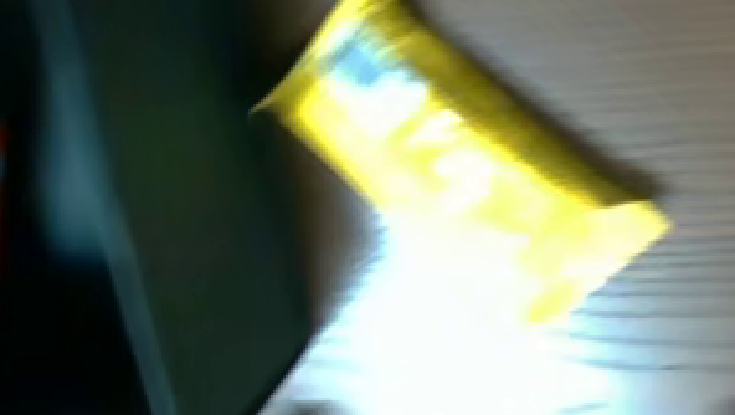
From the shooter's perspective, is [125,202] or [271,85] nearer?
[125,202]

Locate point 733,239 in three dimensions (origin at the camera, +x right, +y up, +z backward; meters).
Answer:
(0.114, -0.011, -0.238)

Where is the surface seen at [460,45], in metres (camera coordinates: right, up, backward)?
(0.029, 0.050, -0.246)

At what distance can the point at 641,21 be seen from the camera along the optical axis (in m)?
0.22

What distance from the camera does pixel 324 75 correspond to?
0.821 ft

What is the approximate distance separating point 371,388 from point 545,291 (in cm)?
8.6

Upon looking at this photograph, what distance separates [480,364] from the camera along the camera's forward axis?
0.28 metres

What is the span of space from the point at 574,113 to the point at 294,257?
113 mm

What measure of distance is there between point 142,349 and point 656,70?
160 millimetres

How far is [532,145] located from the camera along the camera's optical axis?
24.2cm

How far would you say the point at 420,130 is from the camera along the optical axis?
0.794 feet

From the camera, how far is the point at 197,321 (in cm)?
23.5

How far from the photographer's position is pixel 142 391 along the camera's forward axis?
0.30 meters

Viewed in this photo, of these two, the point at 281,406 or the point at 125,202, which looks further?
the point at 281,406

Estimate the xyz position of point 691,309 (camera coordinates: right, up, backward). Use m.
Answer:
(0.105, -0.034, -0.251)

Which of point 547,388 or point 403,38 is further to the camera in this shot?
point 547,388

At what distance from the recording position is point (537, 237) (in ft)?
0.79

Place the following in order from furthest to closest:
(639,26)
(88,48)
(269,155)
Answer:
1. (269,155)
2. (639,26)
3. (88,48)

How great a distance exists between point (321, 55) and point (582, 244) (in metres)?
0.10

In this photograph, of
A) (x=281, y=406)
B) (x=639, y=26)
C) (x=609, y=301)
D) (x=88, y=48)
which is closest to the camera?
(x=88, y=48)

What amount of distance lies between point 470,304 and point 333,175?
0.209 ft

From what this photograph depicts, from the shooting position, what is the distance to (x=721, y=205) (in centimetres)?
23.5

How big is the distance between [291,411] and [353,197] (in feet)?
0.31
